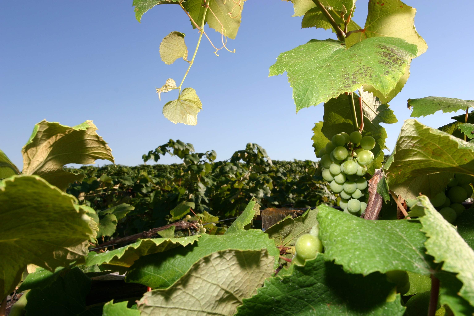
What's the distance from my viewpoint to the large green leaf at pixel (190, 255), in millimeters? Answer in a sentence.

The depth of the large green leaf at pixel (190, 255) is 272 millimeters.

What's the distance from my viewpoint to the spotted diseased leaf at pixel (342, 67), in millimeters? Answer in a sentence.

The depth of the spotted diseased leaf at pixel (342, 67) is 331 millimeters.

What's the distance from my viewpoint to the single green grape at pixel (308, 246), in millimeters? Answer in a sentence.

The depth of the single green grape at pixel (308, 246) is 258 millimeters.

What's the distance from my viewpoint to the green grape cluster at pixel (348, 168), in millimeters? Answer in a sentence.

The depth of the green grape cluster at pixel (348, 168) is 381 millimeters.

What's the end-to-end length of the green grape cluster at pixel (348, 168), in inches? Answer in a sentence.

Tip to tip, the green grape cluster at pixel (348, 168) measures about 3.3 inches.

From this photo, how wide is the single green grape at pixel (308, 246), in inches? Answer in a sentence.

The estimated width of the single green grape at pixel (308, 246) is 0.7 inches.

